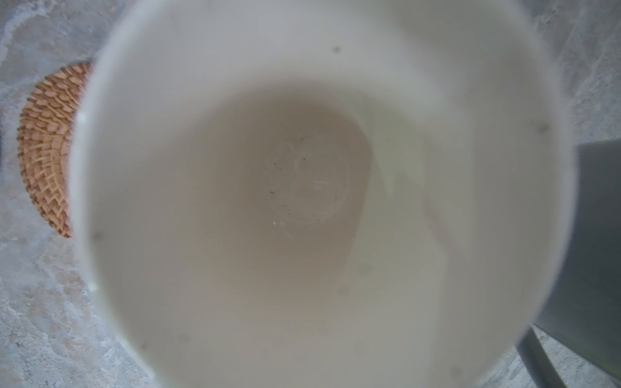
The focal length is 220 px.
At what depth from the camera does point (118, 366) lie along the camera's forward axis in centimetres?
16.6

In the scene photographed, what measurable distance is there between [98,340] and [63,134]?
0.455 feet

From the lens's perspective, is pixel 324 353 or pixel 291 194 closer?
pixel 324 353

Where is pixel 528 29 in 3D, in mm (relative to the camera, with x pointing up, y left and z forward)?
(52, -71, 69)

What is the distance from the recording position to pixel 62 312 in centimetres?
15.6

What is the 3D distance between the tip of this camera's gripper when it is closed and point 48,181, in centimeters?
18.6

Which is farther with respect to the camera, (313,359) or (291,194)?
(291,194)

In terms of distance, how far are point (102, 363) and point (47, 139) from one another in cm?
15.4

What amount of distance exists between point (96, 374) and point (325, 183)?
0.219 meters

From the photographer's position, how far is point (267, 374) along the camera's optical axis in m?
0.070

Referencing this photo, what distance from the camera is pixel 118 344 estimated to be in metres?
0.163

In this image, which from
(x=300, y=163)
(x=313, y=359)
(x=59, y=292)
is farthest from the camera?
(x=59, y=292)

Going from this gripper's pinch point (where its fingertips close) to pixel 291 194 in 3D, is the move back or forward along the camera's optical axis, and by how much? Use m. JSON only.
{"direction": "forward", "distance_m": 0.043}

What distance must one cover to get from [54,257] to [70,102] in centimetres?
9.8

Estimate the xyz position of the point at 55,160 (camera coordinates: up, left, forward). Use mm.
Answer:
(28, 162, 144)

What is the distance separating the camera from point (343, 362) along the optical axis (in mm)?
75

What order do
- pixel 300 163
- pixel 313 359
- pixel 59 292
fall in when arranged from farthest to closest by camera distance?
pixel 59 292 > pixel 300 163 > pixel 313 359

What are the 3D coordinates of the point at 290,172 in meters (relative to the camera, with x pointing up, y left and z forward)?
(0.019, 0.007, 0.135)

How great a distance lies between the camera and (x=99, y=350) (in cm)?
16.3

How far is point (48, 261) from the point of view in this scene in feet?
0.491

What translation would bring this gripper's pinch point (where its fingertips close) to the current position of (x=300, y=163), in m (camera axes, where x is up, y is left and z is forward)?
(0.075, 0.001, 0.038)

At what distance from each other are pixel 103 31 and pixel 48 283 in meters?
0.162

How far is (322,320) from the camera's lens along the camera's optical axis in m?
0.089

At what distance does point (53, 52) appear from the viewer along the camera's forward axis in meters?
0.139
